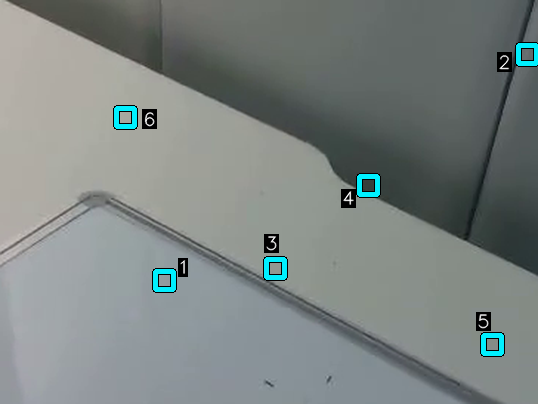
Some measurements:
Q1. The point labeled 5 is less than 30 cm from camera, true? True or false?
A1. False

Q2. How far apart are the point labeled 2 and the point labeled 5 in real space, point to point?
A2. My estimate is 23.1 cm.

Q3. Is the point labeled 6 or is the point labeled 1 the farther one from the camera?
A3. My answer is the point labeled 6.

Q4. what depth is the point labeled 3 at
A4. Around 71.4 cm.

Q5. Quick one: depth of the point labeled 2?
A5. About 71.8 cm.

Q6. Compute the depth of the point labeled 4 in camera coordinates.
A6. Roughly 89.2 cm from the viewpoint.

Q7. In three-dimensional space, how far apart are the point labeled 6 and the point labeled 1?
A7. Roughly 24.1 cm in a straight line.

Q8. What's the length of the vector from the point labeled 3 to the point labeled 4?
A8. Around 21.2 cm.

